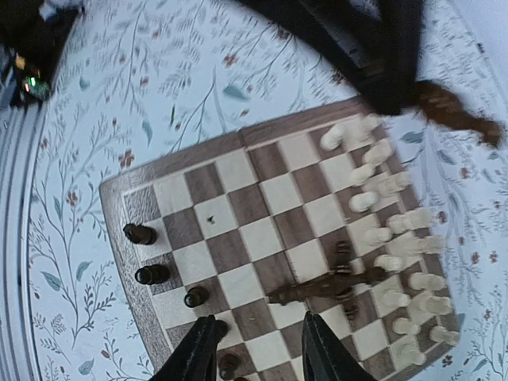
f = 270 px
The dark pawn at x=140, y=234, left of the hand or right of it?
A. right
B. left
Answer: B.
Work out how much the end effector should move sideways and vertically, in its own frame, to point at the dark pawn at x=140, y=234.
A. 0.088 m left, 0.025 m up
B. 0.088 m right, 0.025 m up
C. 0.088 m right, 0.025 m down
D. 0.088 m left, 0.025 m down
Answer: D.
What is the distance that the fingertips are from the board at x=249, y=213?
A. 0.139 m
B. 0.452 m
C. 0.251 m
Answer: A.
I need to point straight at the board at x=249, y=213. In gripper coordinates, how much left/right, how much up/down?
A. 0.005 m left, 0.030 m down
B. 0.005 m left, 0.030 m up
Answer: A.
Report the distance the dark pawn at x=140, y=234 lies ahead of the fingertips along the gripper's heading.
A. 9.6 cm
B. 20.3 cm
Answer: A.
